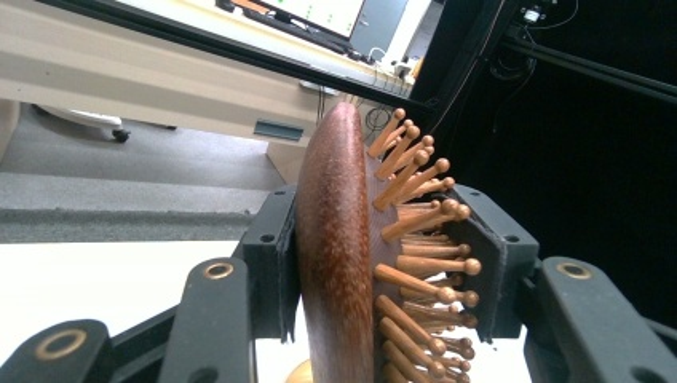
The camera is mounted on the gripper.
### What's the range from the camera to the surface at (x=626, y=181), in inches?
About 40.0 inches

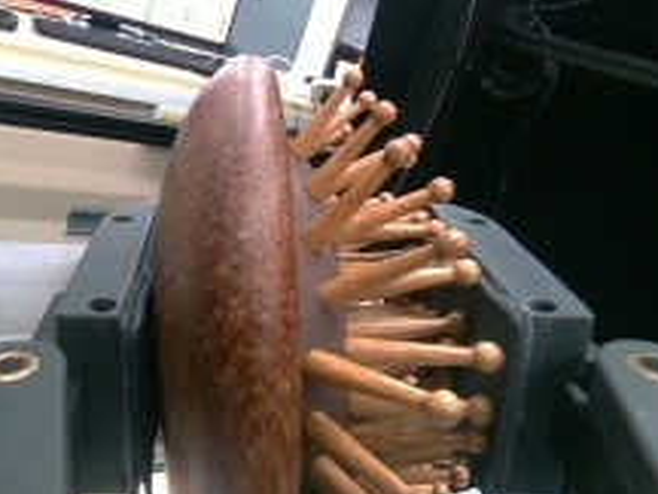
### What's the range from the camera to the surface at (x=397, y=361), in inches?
About 3.5 inches

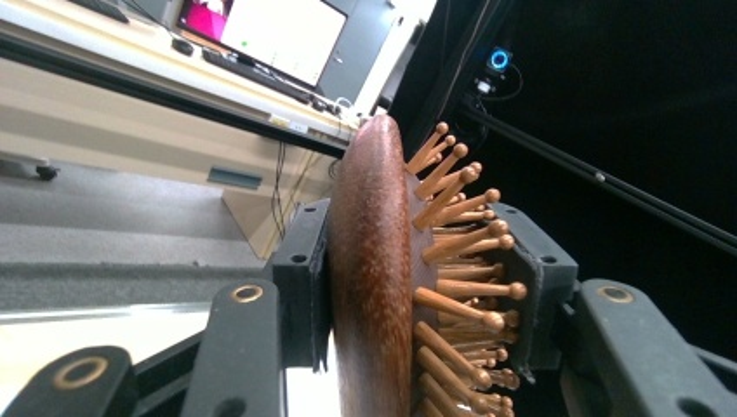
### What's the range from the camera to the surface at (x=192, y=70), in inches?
About 45.8 inches

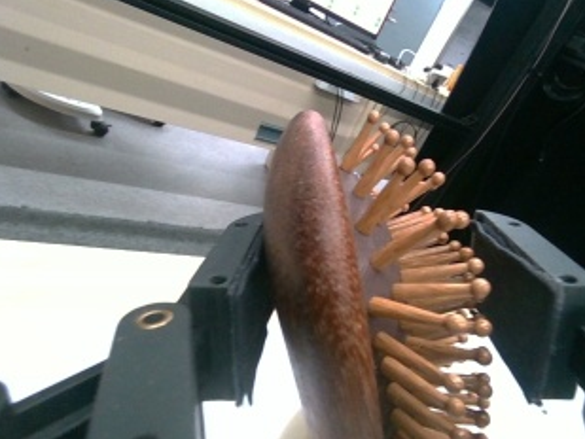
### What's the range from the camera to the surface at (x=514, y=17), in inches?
About 44.3 inches

